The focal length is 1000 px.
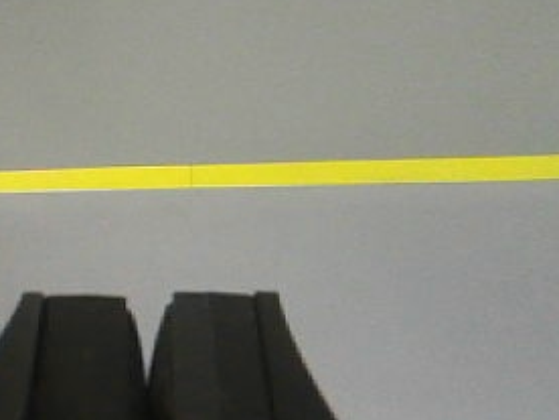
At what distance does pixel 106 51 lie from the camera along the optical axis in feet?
5.903

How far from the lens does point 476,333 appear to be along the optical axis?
4.312 feet

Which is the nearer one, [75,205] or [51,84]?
[75,205]

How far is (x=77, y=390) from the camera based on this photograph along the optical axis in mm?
105

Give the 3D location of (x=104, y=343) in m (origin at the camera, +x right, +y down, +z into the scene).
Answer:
(-0.019, 0.015, 0.112)

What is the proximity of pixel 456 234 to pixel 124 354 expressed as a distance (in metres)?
1.356

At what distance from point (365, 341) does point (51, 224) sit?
481mm

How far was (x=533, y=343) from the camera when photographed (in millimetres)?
1305

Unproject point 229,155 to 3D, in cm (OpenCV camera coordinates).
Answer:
(-7.6, -8.4, 157.4)

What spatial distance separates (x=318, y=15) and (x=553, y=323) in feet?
2.612

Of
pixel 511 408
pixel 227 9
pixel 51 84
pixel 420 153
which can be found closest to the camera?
pixel 511 408

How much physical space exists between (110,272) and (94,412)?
129.3 centimetres

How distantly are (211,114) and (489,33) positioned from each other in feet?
1.772

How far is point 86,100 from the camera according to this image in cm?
168.2

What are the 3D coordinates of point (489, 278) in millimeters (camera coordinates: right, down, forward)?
(270, 88, 1383)

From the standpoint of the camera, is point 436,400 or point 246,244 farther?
point 246,244

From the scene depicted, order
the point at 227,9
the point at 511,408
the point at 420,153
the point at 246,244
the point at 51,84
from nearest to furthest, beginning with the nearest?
the point at 511,408 → the point at 246,244 → the point at 420,153 → the point at 51,84 → the point at 227,9

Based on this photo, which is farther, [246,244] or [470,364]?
[246,244]

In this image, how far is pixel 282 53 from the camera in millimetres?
1793

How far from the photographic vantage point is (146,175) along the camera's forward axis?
5.042 feet

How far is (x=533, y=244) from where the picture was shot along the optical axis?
1.435 meters

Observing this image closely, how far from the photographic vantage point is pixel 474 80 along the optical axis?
1.732 meters

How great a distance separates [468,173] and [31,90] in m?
0.737
